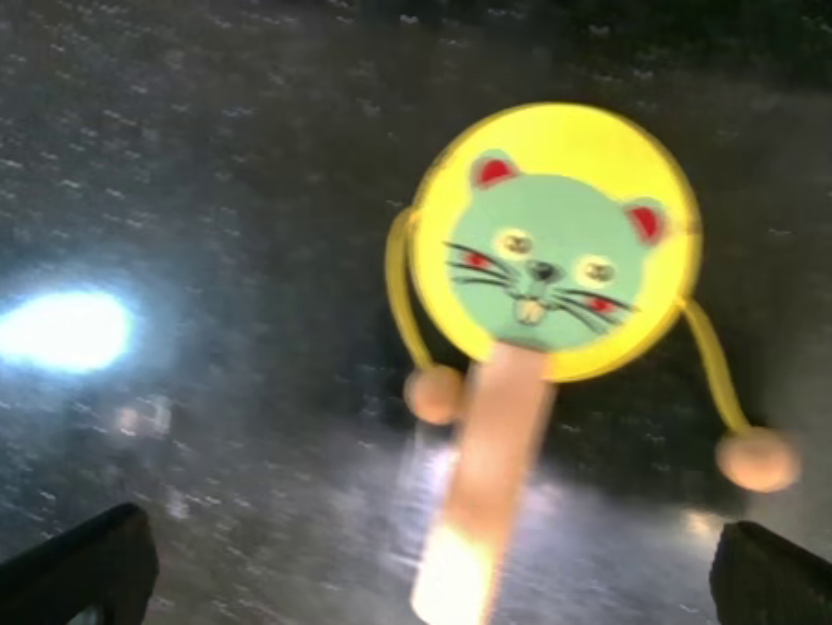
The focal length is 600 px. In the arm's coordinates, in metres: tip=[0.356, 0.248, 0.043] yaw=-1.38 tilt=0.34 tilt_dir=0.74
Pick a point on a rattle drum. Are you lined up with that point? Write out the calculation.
Rattle drum: at (553, 241)
Going straight down, the gripper lands at: (457, 484)
Gap right in the picture ~ 0.015 m
Gap up in the picture ~ 0.045 m
Picture right, in the arm's axes = (cos(yaw), sin(yaw)) = (cos(-1.38), sin(-1.38)) = (0.190, -0.982)
Picture up, in the arm's axes = (-sin(yaw), cos(yaw)) = (0.982, 0.190)
Move = gap right * picture right + gap up * picture up = 0.015 * (0.190, -0.982) + 0.045 * (0.982, 0.190) = (0.047, -0.006) m
Target = tip + move = (0.356, 0.248) + (0.047, -0.006) = (0.403, 0.242) m
Length of the move = sqrt(0.047**2 + (-0.006)**2) = 0.047 m
Lined up (within 0.02 m)? 0.047 >= 0.02, so no
